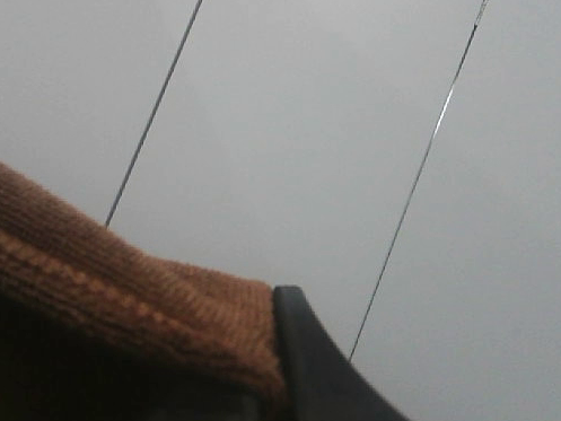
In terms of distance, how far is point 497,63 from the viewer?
889 millimetres

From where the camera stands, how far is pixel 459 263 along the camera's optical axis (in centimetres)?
87.5

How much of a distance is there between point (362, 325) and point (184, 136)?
15.84 inches

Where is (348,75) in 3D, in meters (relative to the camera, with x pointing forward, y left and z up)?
(0.886, -0.107, 0.214)

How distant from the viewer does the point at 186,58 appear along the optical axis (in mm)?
887

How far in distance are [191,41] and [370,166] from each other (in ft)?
1.141

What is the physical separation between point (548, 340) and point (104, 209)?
70.1cm

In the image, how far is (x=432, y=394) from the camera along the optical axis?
86.8cm

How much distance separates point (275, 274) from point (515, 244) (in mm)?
366

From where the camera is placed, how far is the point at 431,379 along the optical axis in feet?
2.850

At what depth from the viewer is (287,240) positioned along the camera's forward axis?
0.878 m

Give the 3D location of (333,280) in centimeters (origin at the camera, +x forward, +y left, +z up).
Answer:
(87.5, -8.1, -10.7)

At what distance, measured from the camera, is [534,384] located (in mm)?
868

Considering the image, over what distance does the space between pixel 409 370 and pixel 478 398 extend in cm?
10.7

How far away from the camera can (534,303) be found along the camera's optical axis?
87.3 centimetres

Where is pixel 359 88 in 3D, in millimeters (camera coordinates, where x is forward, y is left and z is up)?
(885, -124, 192)

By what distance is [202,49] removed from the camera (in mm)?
888

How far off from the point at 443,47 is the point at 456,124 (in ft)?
0.405
